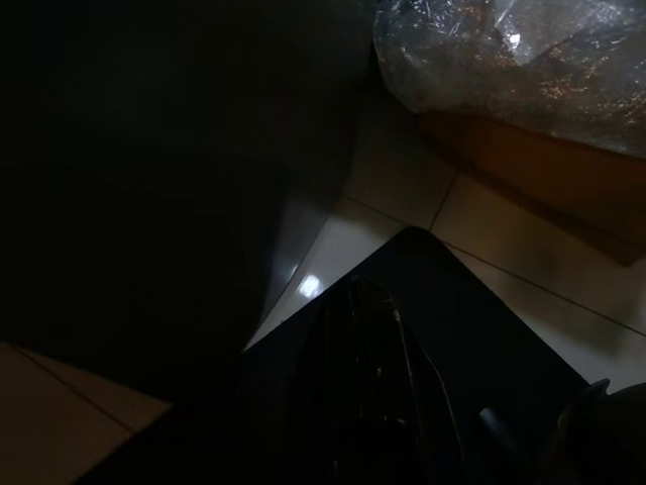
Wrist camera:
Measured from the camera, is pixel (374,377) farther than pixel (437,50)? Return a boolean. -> false
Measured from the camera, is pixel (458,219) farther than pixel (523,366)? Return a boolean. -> true
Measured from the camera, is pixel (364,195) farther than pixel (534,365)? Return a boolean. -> true
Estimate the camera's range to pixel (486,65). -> 485 mm, roughly.
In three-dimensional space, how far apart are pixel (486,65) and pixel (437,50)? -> Roughly 62 mm.
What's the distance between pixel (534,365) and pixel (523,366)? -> My estimate is 20 mm.
